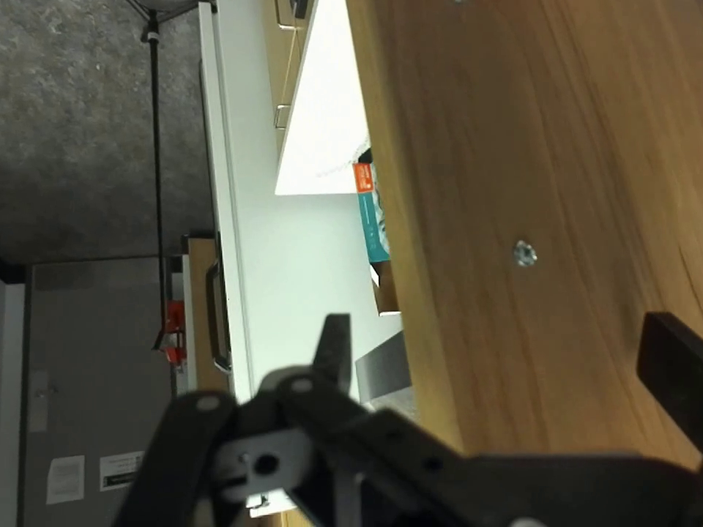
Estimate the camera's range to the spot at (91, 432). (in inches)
182.8 inches
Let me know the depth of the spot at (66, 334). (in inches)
194.0 inches
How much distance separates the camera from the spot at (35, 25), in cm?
223.3 centimetres
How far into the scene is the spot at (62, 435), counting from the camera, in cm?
463.5 centimetres
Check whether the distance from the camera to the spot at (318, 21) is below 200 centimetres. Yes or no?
yes
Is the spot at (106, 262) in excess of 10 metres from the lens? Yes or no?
no
